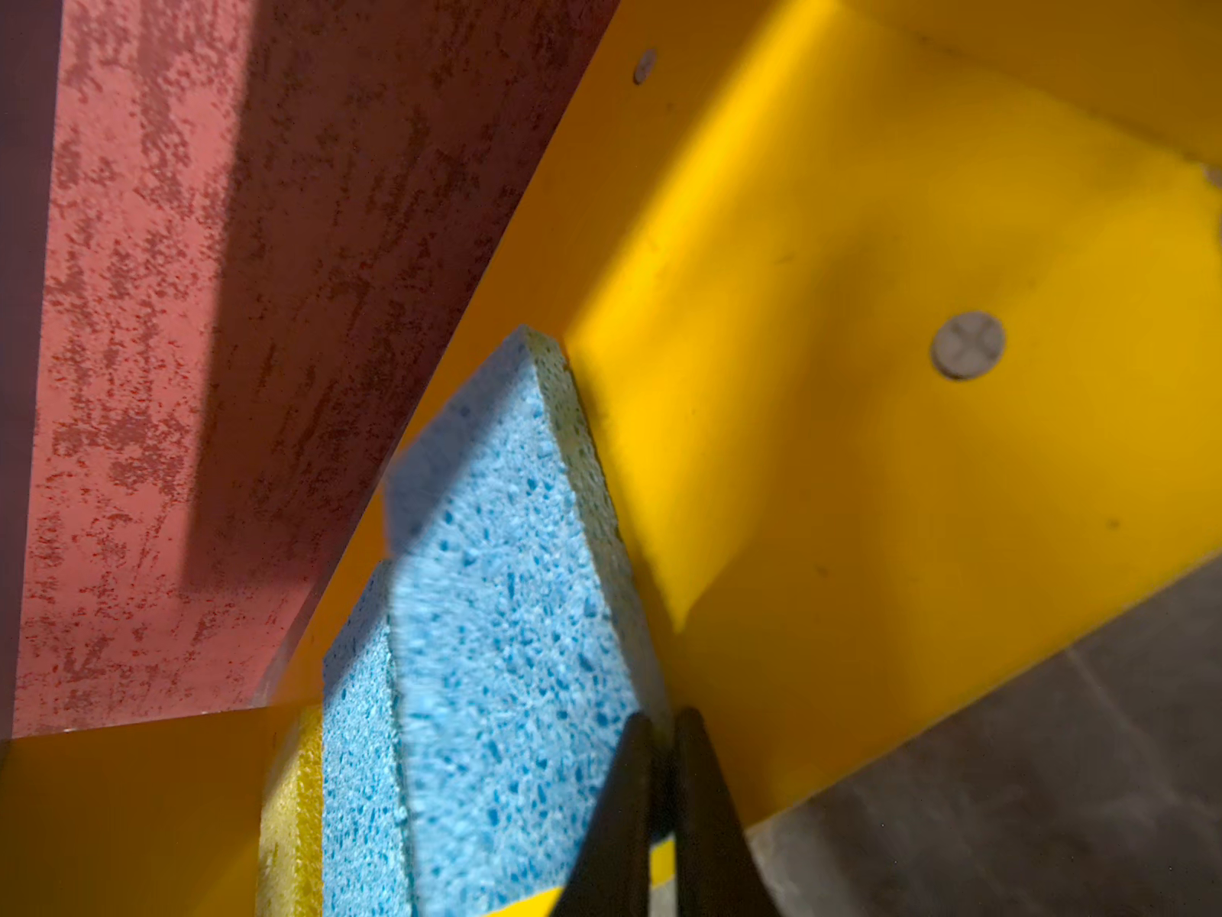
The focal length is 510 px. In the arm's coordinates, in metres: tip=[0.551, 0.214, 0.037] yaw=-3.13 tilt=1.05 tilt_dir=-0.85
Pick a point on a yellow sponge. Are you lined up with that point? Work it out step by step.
Yellow sponge: at (290, 848)
Where the gripper would land if lowered vertically: (656, 742)
Error right in the picture ≈ -0.216 m
Error up in the picture ≈ -0.076 m
Picture right, in the arm's axes = (cos(yaw), sin(yaw)) = (cos(-3.13), sin(-3.13)) = (-1.000, -0.012)
Picture up, in the arm's axes = (-sin(yaw), cos(yaw)) = (0.012, -1.000)
Move = error right × picture right + error up × picture up = -0.216 × (-1.000, -0.012) + (-0.076) × (0.012, -1.000) = (0.215, 0.079) m
New position = tip + move = (0.551, 0.214) + (0.215, 0.079) = (0.766, 0.293) m
Distance to move = √(0.215² + 0.079²) = 0.229 m
Lined up (within 0.02 m)? 0.229 ≥ 0.02, so no
